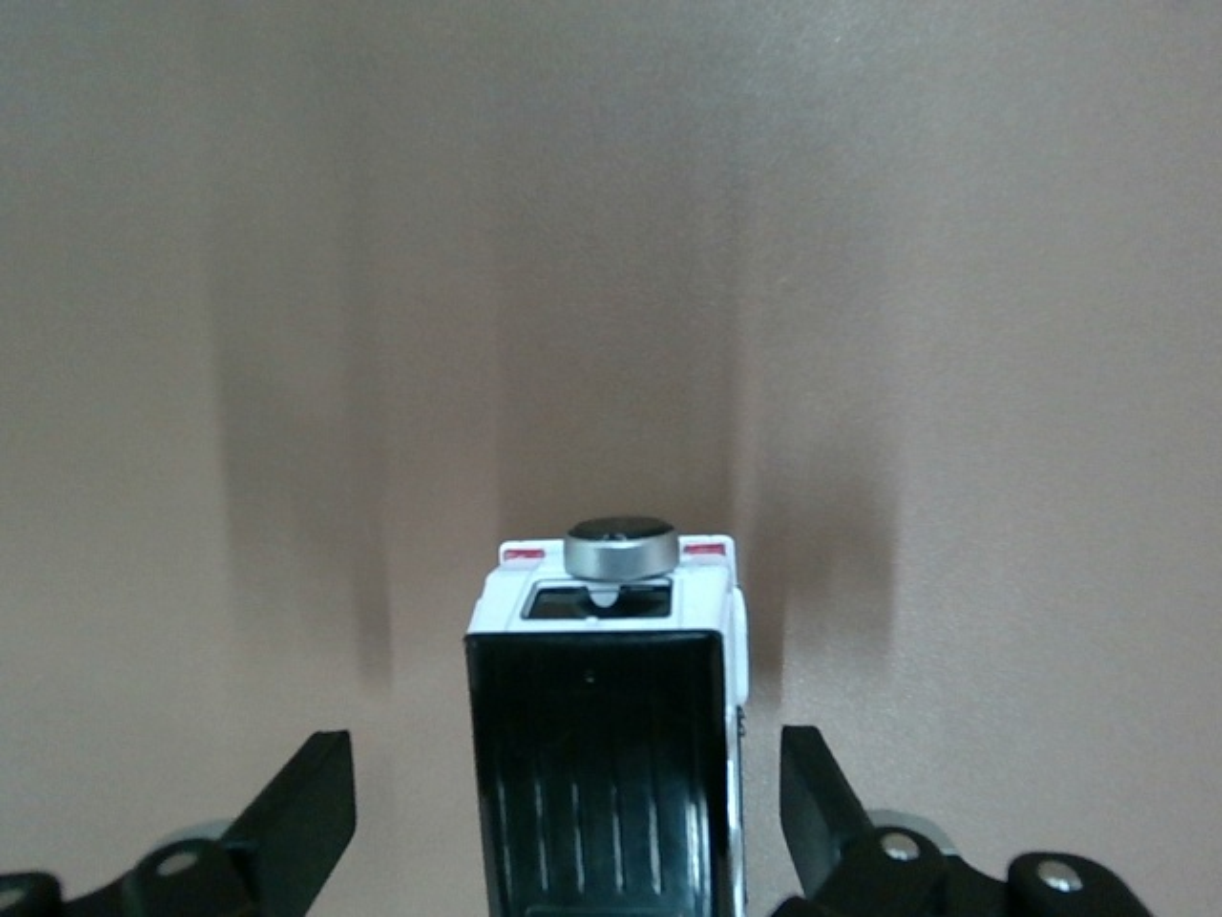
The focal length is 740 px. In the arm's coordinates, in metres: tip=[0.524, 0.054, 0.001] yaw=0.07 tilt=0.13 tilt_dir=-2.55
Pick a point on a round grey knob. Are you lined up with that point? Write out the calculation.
Round grey knob: pixel (617, 549)
Where the gripper would land: (570, 746)
Offset right in the image ≈ 0.014 m
Offset up in the image ≈ 0.052 m
Image right, in the arm's axes = (cos(yaw), sin(yaw)) = (cos(0.07), sin(0.07)) = (0.998, 0.070)
Image up, in the arm's axes = (-sin(yaw), cos(yaw)) = (-0.070, 0.998)
Move = offset right × image right + offset up × image up = 0.014 × (0.998, 0.070) + 0.052 × (-0.070, 0.998) = (0.010, 0.053) m
Goal = tip + move = (0.524, 0.054) + (0.010, 0.053) = (0.534, 0.107) m
Distance to move = √(0.010² + 0.053²) = 0.054 m
Lined up (within 0.02 m)? 0.054 ≥ 0.02, so no
